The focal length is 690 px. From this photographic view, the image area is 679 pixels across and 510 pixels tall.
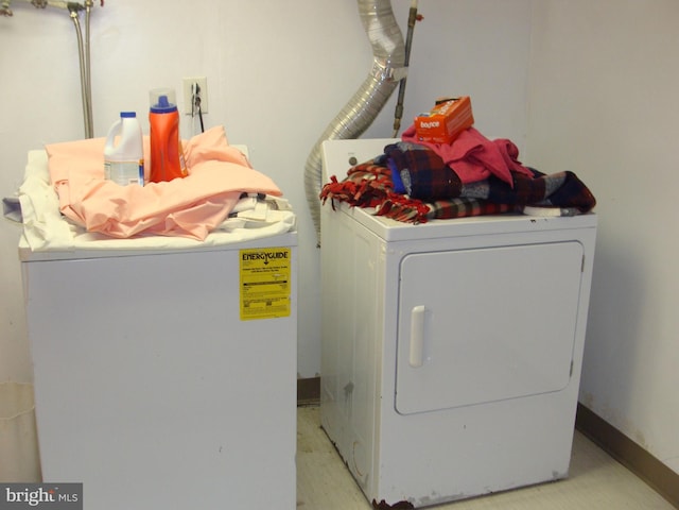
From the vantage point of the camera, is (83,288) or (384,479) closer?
(83,288)

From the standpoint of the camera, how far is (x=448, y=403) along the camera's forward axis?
204 centimetres

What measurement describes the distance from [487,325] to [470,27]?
1210mm

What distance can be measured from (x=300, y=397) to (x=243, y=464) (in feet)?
3.56

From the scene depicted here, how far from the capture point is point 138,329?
1526 millimetres

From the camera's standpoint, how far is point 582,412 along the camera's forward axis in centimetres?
259

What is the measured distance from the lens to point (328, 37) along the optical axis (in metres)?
2.45

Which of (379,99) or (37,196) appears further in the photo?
(379,99)

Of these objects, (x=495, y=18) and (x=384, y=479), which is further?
(x=495, y=18)

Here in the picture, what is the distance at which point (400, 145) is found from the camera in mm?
2100

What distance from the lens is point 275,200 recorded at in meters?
1.76

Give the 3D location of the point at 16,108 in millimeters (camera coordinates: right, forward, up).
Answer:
(-1032, 2211, 466)

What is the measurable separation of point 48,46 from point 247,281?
3.88ft

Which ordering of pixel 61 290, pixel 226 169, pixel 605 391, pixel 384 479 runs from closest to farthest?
pixel 61 290 < pixel 226 169 < pixel 384 479 < pixel 605 391

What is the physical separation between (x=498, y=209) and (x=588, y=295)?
41cm

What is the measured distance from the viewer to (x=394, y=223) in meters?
1.89

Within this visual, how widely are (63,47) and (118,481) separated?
138cm

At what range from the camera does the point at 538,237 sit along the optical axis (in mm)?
2004

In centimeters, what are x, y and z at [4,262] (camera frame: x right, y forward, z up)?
(-112, 232, -3)

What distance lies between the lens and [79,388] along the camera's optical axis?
152cm

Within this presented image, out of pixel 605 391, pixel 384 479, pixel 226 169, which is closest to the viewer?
pixel 226 169

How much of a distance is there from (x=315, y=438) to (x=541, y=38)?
1728 mm

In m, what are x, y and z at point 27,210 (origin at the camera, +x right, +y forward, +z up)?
(-0.69, 1.54, 0.10)
